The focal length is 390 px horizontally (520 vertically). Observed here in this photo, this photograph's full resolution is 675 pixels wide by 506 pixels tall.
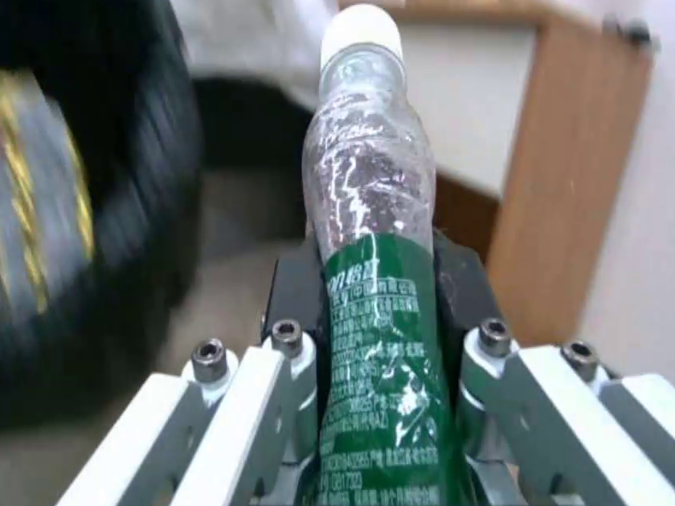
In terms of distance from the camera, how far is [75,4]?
0.267 meters

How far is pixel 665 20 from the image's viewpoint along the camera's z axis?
0.616 meters

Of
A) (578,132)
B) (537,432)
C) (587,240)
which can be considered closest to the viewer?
(537,432)

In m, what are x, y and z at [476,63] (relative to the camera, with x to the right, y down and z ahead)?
(0.178, -0.182, 0.499)

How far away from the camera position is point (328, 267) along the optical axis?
107mm

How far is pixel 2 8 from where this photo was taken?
0.269 metres

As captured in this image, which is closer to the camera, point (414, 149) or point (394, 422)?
point (394, 422)

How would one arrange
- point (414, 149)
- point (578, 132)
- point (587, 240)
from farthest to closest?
1. point (587, 240)
2. point (578, 132)
3. point (414, 149)

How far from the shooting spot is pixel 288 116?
2.512ft

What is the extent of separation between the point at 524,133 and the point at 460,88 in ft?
0.351

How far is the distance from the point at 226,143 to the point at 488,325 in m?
0.693

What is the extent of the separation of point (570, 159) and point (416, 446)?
52.4 centimetres

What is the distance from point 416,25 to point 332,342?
56.4 cm

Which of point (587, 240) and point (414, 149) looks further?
point (587, 240)

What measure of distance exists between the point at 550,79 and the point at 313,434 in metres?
0.467

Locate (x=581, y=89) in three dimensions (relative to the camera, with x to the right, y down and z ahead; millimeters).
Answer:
(297, -150, 474)

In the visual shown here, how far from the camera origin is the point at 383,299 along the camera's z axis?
0.095 m

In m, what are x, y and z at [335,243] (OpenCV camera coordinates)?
(0.000, -0.002, 0.108)

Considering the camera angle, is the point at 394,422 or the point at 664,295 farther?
the point at 664,295

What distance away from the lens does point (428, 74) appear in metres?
0.565

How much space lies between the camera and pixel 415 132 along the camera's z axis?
12.9 centimetres

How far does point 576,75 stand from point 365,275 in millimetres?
485

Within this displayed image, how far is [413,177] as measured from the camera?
0.117 meters
